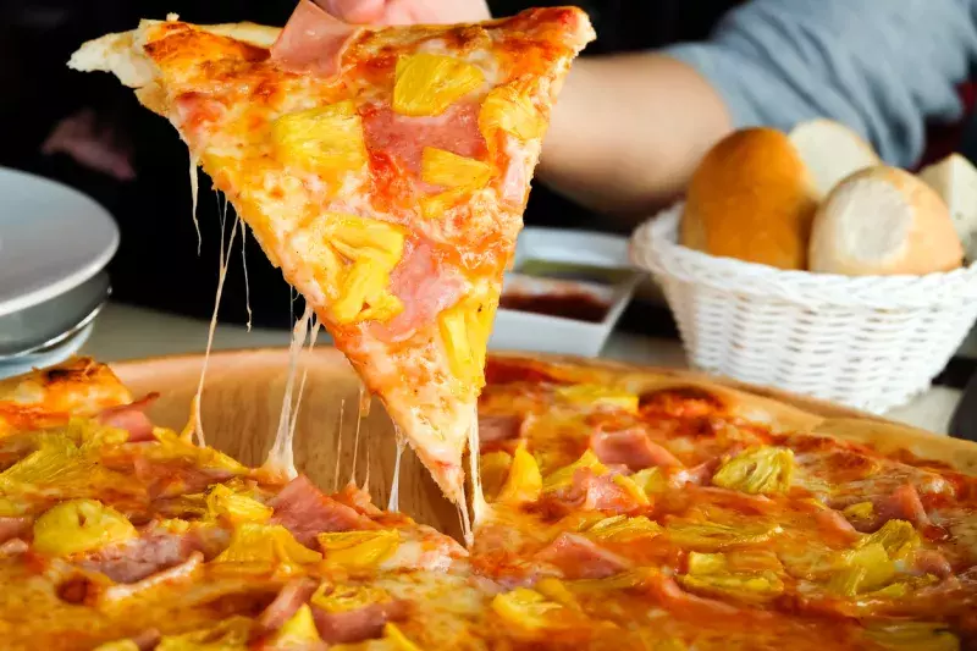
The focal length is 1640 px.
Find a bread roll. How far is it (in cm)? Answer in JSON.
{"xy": [883, 227], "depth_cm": 67.8}
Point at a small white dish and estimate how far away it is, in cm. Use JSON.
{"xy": [564, 292], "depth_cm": 74.1}
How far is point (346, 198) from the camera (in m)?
0.544
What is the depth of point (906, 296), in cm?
65.1
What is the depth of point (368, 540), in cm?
53.0
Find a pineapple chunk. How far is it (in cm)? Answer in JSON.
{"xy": [718, 534], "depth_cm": 54.8}
